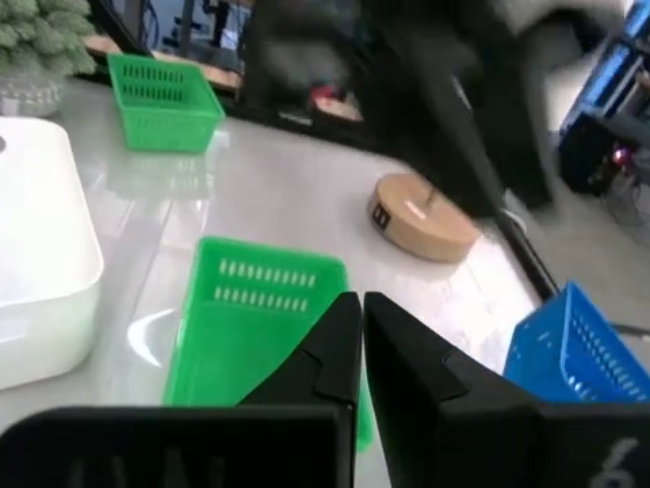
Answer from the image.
Find the tan round disc. Give the pixel, then the depth in centimeters.
424,216, 51 centimeters
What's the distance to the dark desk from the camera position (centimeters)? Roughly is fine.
no dark desk visible
How far would I have to move to get from pixel 259,84 to pixel 57,335 in a straight line (centimeters)? Roughly is fine.
18 centimeters
